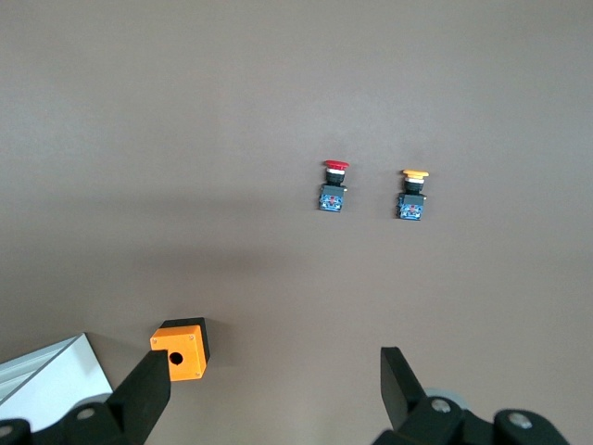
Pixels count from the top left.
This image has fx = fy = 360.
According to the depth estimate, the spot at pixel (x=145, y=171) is 57.3 cm from the camera.
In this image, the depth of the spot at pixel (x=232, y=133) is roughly 56.5 cm.
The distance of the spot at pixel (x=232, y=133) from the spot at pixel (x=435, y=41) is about 34.2 cm.
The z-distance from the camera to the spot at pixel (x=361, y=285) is 60.9 cm.
